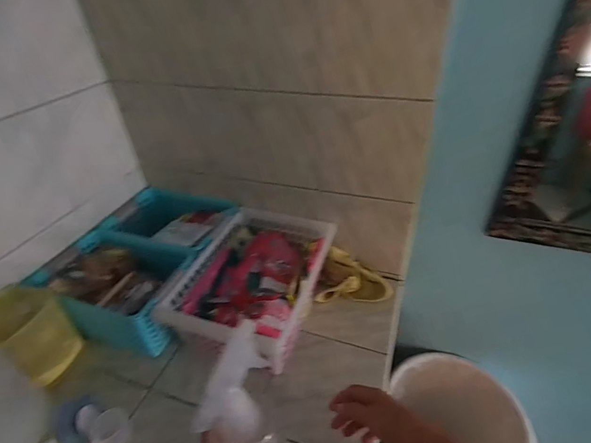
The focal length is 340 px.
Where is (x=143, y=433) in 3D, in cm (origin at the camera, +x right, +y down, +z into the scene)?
(-24.9, 34.9, 55.4)

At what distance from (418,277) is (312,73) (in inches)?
54.21

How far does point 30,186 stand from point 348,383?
2.303 ft

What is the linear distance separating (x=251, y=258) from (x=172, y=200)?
0.305 metres

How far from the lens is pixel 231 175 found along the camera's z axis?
787mm

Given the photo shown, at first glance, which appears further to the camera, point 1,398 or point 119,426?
point 119,426

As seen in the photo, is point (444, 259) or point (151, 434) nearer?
point (151, 434)

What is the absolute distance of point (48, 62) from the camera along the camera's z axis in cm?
66.0

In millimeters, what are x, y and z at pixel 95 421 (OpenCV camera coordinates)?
(-320, 321, 545)

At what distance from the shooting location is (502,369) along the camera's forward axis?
150.0cm

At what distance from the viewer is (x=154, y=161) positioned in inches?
33.59

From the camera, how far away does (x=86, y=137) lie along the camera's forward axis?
74.9 centimetres

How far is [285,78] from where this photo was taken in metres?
0.607

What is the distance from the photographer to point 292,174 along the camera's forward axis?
73.1cm

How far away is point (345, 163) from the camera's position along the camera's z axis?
0.667 m

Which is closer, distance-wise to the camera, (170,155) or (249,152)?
(249,152)

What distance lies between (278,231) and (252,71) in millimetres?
345

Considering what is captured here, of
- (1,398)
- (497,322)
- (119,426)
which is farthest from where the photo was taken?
(497,322)

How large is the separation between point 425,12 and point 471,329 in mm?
1516

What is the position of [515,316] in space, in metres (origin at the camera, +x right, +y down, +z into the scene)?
(0.995, 0.428, 1.480)

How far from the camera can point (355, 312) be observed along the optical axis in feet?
2.419

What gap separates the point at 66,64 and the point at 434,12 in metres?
0.677

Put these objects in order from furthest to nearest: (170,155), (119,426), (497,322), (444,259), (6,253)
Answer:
(444,259), (497,322), (170,155), (6,253), (119,426)
